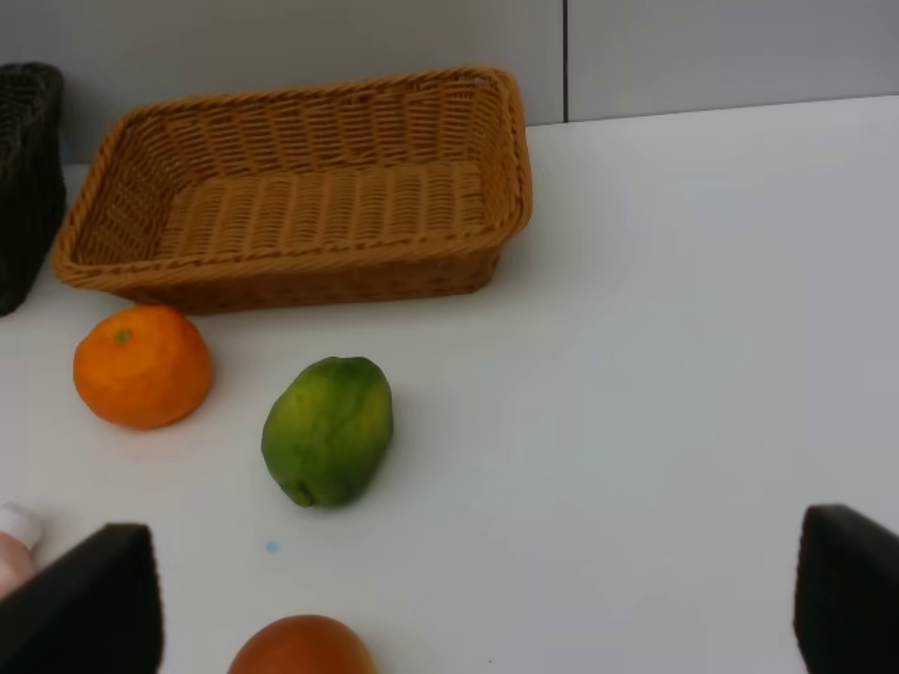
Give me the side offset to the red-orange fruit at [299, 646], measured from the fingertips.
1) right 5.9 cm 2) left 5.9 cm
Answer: 2
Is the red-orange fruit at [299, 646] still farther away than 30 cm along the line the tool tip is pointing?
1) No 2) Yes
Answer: 1
